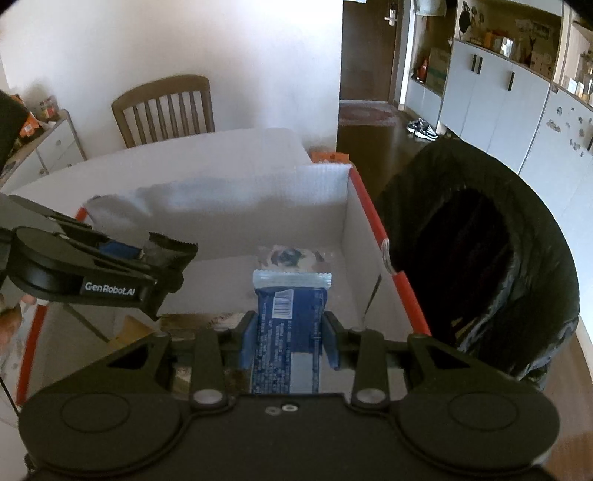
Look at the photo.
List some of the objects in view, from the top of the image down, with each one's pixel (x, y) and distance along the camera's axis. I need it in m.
brown door: [369, 39]; 2.081 m
white cabinet: [462, 76]; 1.488 m
wooden chair: [168, 87]; 0.895 m
white cabinet: [489, 92]; 1.293 m
white cabinet: [424, 102]; 2.130 m
red doormat: [352, 113]; 2.401 m
sneaker: [413, 126]; 2.139 m
sneaker: [427, 133]; 2.062 m
white cardboard box: [326, 208]; 0.269 m
black trash bag: [491, 271]; 0.408 m

